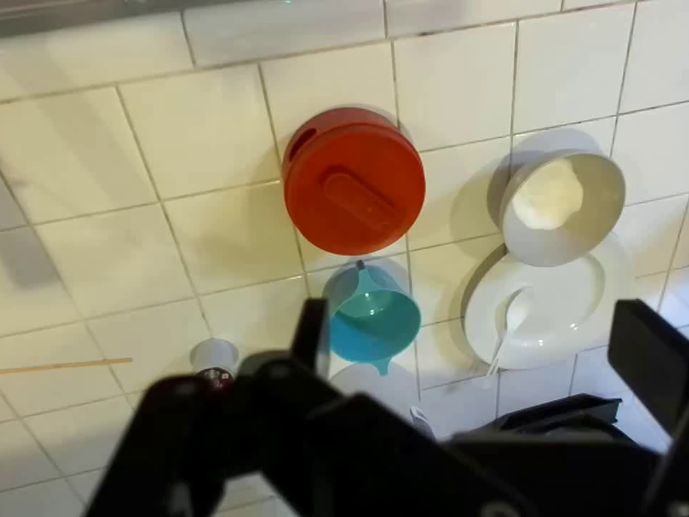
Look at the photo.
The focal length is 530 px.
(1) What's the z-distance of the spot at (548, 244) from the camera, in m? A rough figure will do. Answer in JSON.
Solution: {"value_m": 0.53}
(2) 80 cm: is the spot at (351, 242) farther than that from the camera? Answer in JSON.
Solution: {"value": false}
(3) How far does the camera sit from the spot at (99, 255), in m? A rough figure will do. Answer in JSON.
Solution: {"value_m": 0.50}
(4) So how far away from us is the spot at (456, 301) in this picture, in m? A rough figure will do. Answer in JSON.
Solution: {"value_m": 0.61}
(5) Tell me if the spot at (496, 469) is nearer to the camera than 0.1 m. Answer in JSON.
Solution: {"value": true}
